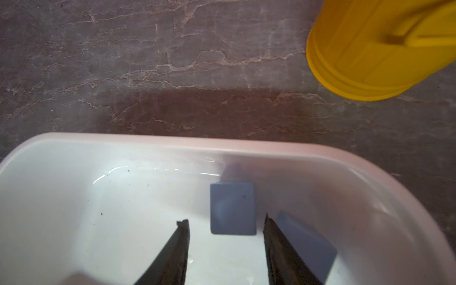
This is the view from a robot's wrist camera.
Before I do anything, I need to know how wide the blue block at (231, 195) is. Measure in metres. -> 0.029 metres
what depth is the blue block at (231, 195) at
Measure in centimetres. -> 10.5 centimetres
